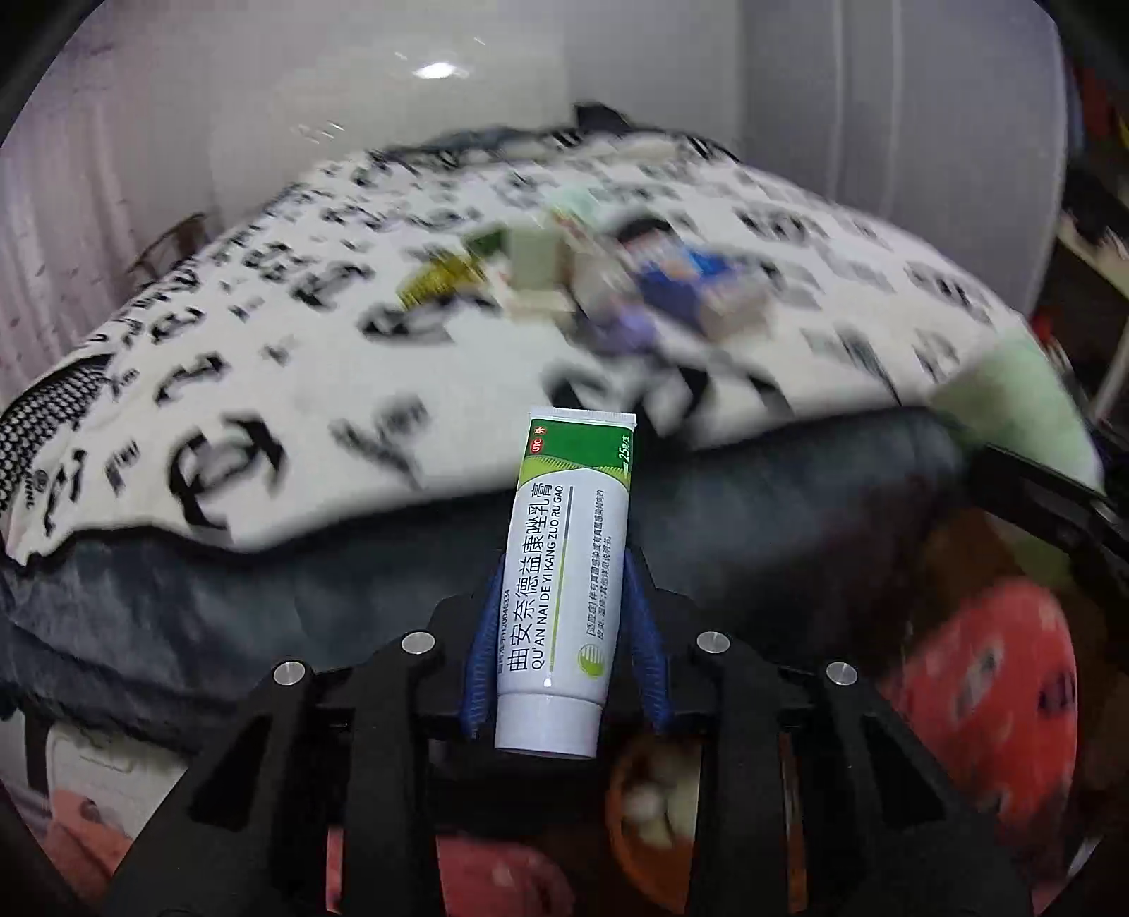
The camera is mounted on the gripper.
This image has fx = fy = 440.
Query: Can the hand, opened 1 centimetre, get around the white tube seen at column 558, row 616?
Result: no
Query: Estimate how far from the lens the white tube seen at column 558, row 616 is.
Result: 9.2 centimetres
